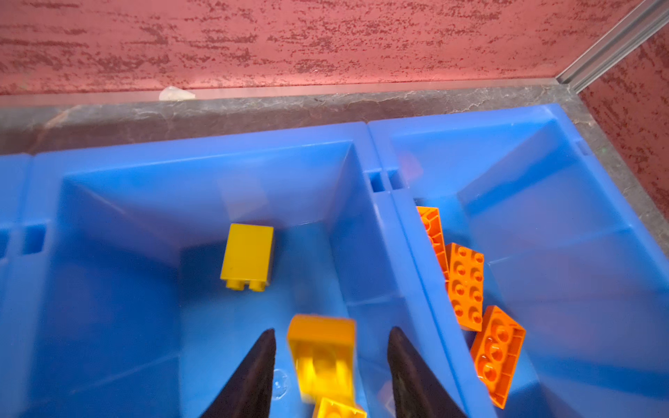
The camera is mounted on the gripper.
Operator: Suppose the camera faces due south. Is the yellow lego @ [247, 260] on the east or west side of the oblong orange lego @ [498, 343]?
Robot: east
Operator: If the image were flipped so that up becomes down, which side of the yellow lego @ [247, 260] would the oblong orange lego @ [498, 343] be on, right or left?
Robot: right
